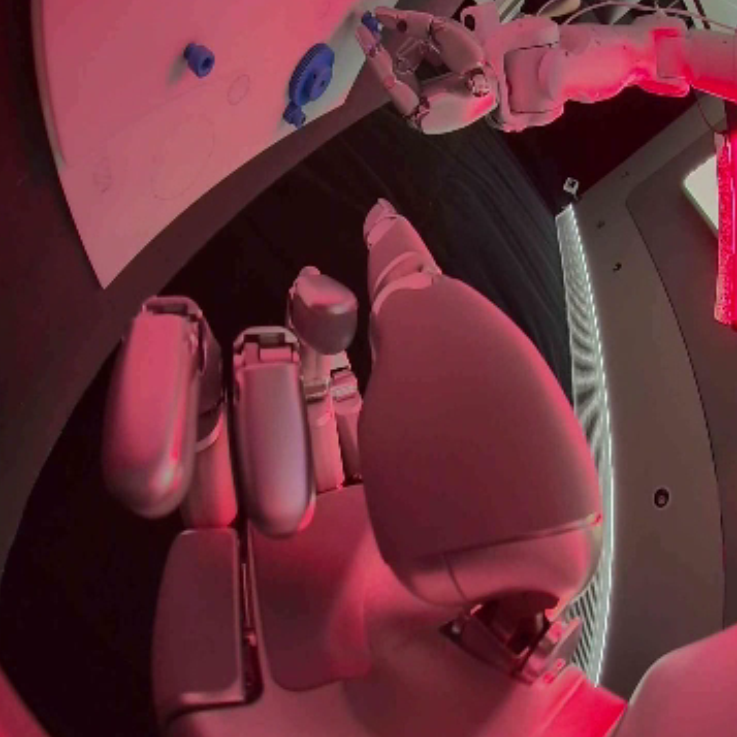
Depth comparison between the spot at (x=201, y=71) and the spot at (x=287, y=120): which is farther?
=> the spot at (x=287, y=120)
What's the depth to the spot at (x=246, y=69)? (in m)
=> 0.157m
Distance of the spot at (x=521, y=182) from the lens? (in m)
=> 2.113m
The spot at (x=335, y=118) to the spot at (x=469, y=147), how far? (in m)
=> 1.685m
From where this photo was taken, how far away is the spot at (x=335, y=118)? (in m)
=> 0.415m
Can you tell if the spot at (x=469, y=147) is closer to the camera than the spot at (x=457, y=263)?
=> no
